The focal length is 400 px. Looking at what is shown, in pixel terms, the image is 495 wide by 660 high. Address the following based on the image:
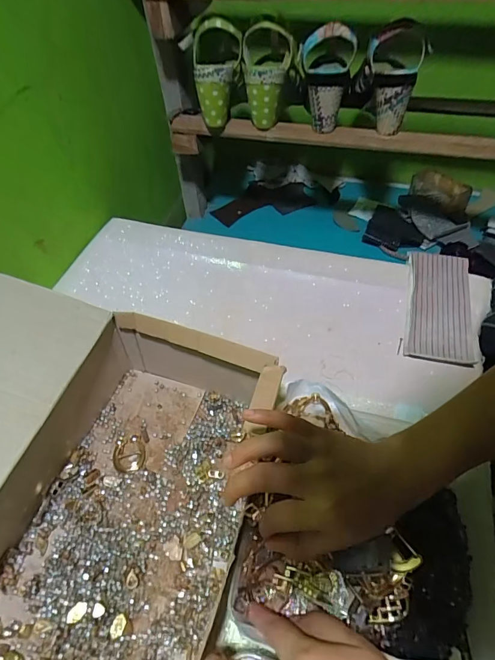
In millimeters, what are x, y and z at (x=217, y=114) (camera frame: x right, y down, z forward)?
(-48, -348, 654)

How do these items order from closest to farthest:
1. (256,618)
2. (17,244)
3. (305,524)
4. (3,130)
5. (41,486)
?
1. (305,524)
2. (256,618)
3. (41,486)
4. (3,130)
5. (17,244)

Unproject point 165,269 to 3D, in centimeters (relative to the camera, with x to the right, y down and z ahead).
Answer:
(-12.6, -9.3, 62.4)

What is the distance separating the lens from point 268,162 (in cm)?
99.8

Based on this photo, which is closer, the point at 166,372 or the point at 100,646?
the point at 100,646

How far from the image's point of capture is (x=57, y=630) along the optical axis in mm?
345

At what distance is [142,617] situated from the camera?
1.155ft

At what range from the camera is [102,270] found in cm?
63.1

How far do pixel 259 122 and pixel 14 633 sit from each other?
0.712m

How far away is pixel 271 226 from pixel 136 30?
16.80 inches

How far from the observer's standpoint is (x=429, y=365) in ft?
1.667

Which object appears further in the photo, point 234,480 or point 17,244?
point 17,244

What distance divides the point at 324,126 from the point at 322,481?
0.556 m

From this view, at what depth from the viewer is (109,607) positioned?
35.4 centimetres

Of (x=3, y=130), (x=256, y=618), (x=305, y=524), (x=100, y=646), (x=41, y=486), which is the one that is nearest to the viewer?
(x=305, y=524)

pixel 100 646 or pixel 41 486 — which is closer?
pixel 100 646

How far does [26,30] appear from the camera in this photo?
543 millimetres

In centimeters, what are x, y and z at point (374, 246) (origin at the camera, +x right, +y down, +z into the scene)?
(25.8, -16.9, 82.1)

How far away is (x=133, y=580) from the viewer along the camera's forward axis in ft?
1.215

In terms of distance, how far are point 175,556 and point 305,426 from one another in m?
0.198

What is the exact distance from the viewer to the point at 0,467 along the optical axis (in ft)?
1.089

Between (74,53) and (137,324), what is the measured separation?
1.583 ft

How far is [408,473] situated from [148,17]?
28.69 inches
